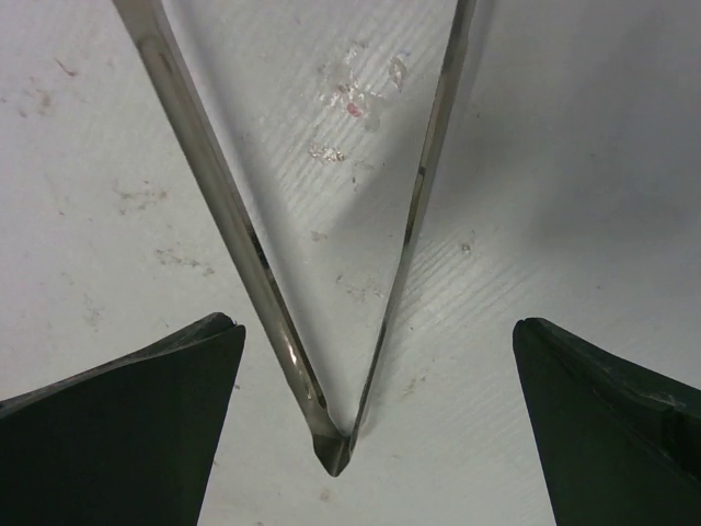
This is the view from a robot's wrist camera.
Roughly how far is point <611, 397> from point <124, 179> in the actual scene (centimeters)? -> around 20.2 centimeters
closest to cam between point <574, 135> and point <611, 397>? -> point <611, 397>
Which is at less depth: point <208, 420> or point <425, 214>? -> point <208, 420>
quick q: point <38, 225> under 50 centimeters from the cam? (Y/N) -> Y
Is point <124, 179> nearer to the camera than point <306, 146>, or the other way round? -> point <306, 146>
